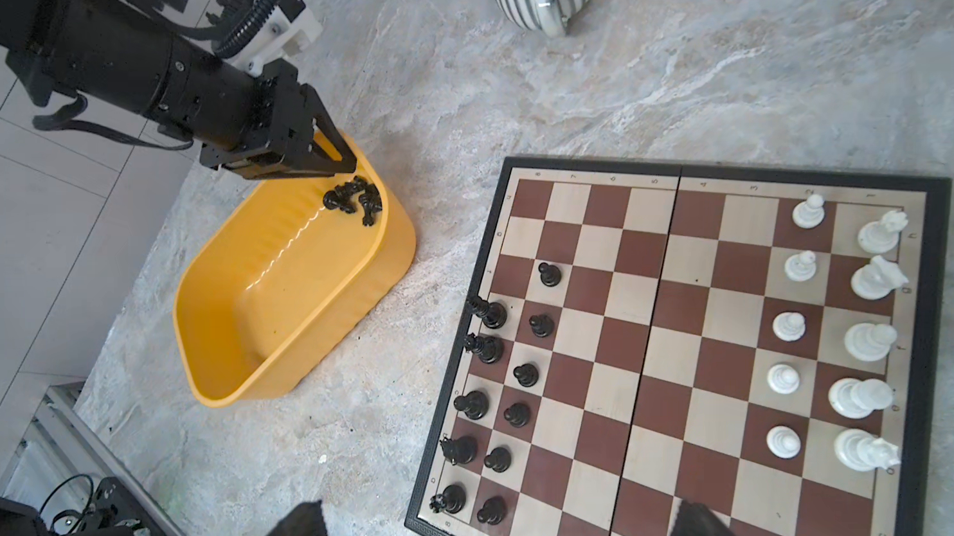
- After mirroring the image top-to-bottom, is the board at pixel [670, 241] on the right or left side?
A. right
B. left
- A
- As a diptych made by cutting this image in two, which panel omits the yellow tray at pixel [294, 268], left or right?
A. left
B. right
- B
